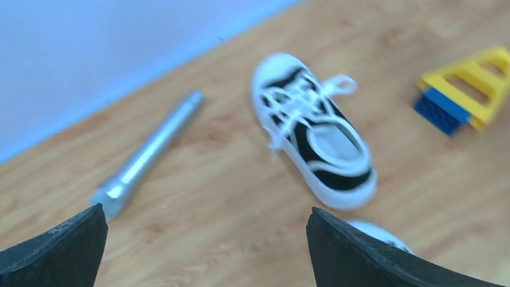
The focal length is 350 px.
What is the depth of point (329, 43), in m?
0.556
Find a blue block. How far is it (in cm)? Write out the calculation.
Position in the image: (447, 116)
Edge pixels: (421, 96), (461, 126)
Size in pixels = sqrt((461 - 421)**2 + (126 - 96)**2) = 50 px
Actual size ~ 6.1 cm
Distance = focal length * actual size / size in pixels = 350 * 6.1 / 50 = 42.7 cm
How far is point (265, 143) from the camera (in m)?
0.511
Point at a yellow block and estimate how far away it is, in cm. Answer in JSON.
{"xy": [487, 71], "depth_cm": 48.0}
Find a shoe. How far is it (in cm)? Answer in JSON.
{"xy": [304, 122], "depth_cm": 42.9}
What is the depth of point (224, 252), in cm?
46.3
